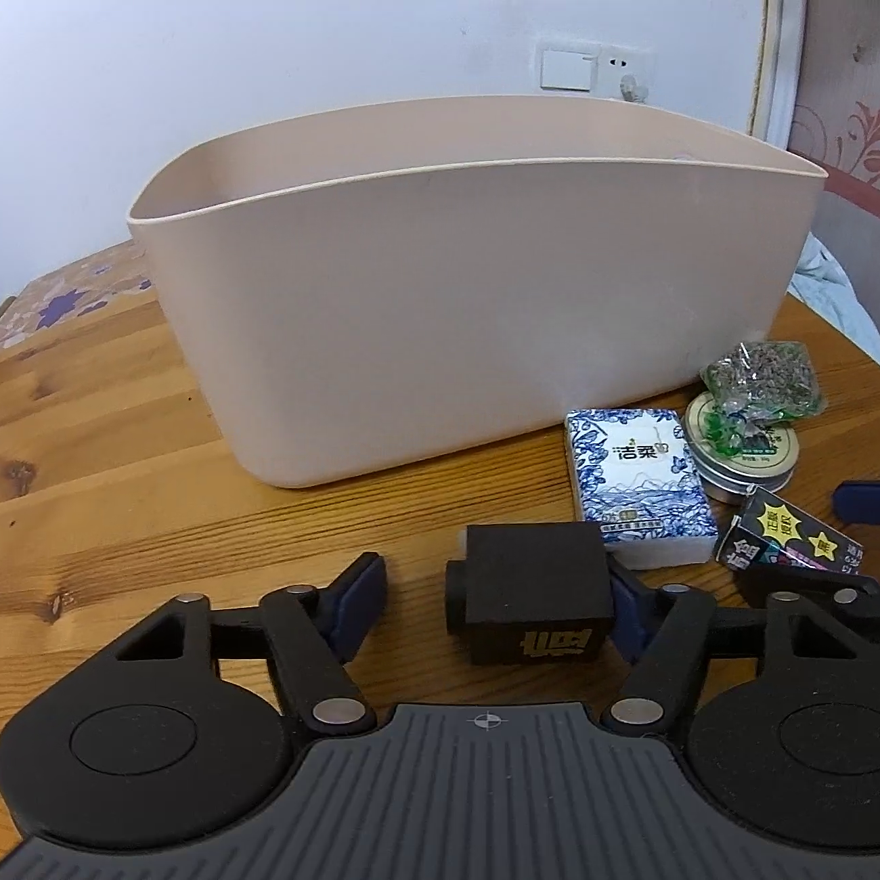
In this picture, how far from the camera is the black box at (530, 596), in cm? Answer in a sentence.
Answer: The z-distance from the camera to the black box at (530, 596) is 12 cm.
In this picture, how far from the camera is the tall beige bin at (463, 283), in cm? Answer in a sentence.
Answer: The z-distance from the camera to the tall beige bin at (463, 283) is 14 cm.
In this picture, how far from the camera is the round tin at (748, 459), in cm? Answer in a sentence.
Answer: The z-distance from the camera to the round tin at (748, 459) is 18 cm.
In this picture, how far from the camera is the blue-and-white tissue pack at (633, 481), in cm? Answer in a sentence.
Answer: The z-distance from the camera to the blue-and-white tissue pack at (633, 481) is 17 cm.
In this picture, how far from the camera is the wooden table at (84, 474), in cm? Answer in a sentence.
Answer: The z-distance from the camera to the wooden table at (84, 474) is 19 cm.
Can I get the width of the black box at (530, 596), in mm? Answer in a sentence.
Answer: In reality, the black box at (530, 596) is 43 mm wide.
